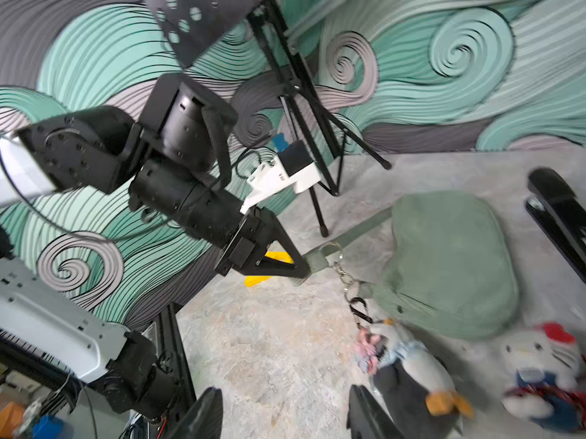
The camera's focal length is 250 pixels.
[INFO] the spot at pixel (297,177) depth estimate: 0.262 meters
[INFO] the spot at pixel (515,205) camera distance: 0.381 meters
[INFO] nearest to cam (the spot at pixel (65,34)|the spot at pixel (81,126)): the spot at pixel (81,126)
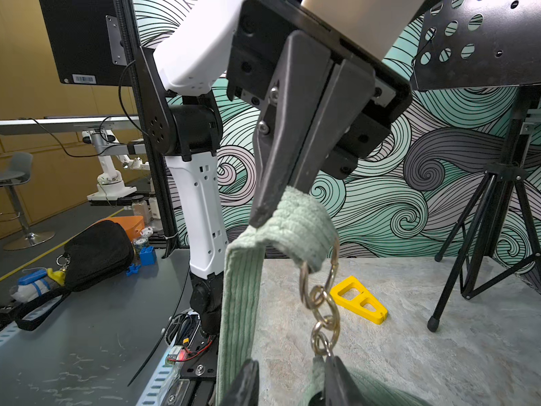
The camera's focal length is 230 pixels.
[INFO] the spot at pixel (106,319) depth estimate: 0.511 meters
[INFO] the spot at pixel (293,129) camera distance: 0.093 meters
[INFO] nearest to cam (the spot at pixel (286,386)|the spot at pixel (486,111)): the spot at pixel (286,386)
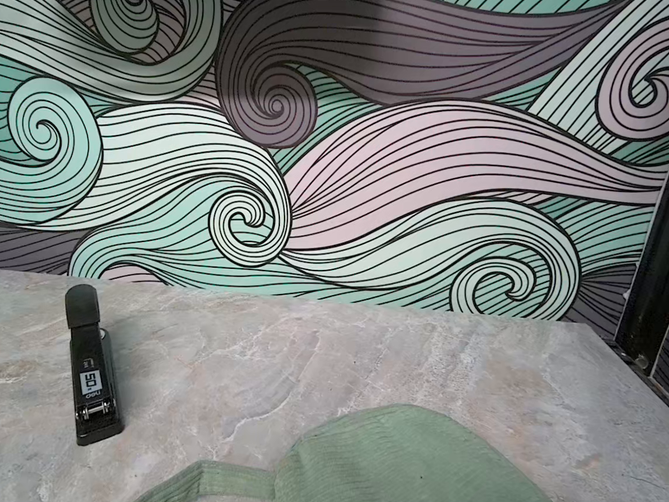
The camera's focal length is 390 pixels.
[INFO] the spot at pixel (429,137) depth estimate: 0.473 meters
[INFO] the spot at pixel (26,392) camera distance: 0.291 meters
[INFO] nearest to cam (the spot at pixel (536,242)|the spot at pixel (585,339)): the spot at pixel (585,339)
